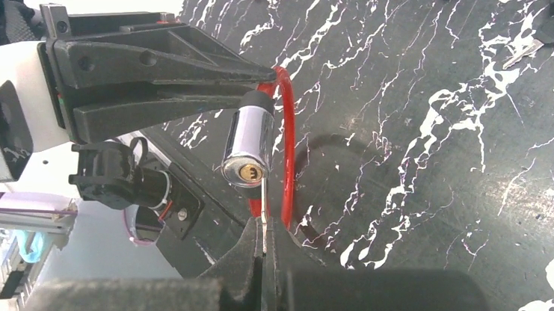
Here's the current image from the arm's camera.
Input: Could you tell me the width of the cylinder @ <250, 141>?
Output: 0.022 m.
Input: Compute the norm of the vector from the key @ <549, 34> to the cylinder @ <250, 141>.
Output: 0.288 m.
